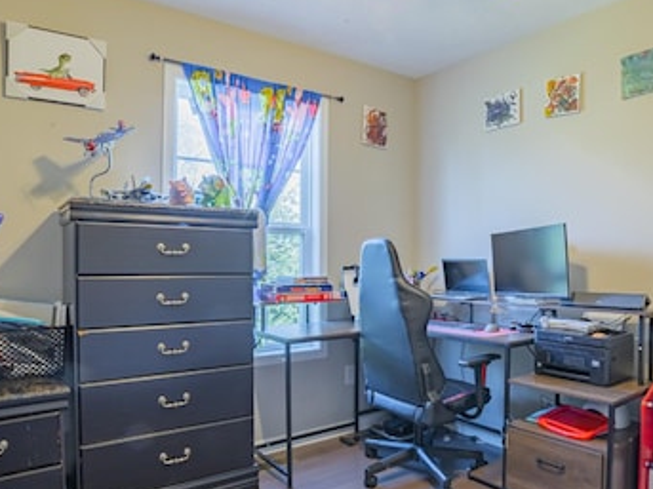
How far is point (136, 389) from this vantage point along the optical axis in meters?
2.27

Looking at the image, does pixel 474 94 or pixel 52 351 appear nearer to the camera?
pixel 52 351

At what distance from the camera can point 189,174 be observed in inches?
119

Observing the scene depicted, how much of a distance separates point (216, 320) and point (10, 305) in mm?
867

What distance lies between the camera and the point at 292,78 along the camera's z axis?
3.30 m

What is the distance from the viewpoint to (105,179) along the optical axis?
8.87ft

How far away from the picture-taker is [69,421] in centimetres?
218

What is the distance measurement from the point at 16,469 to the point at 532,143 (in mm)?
3011

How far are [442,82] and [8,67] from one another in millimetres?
2587

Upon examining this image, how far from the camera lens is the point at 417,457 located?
2726 millimetres

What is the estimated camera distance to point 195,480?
7.84 feet

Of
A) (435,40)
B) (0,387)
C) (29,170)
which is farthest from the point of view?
(435,40)

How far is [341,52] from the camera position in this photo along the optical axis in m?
3.44

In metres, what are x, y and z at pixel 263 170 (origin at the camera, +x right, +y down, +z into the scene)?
(-0.36, -0.44, 3.13)

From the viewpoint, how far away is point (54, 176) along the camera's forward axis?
260 centimetres

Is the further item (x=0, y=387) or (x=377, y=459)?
(x=377, y=459)

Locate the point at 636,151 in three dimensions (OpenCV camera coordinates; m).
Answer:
(1.60, -0.48, 2.53)

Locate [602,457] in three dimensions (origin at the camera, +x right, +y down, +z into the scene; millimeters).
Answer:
(1163, 897, 2023)

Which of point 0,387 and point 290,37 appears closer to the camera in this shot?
point 0,387

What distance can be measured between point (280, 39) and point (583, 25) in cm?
176

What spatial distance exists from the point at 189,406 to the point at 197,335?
323 millimetres

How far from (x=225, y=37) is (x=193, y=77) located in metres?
0.35

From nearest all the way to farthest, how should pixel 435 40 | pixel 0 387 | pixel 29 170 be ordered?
1. pixel 0 387
2. pixel 29 170
3. pixel 435 40
